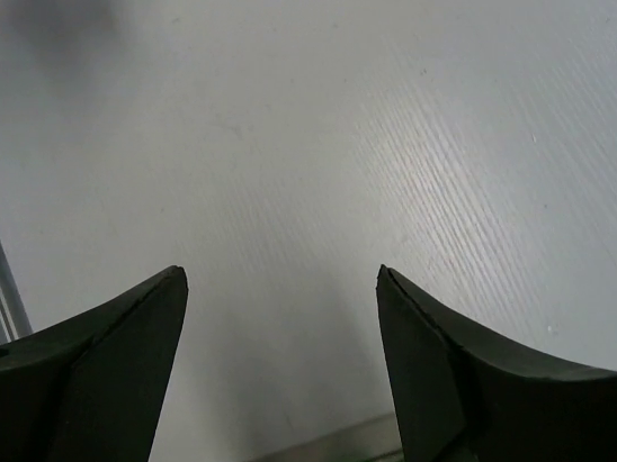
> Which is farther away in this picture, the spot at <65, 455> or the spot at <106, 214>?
Of the pair the spot at <65, 455> and the spot at <106, 214>, the one farther out is the spot at <106, 214>.
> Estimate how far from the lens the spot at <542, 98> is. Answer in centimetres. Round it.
The camera's distance to the spot at <542, 98> comes out to 28 cm.
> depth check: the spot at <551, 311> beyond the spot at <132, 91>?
no
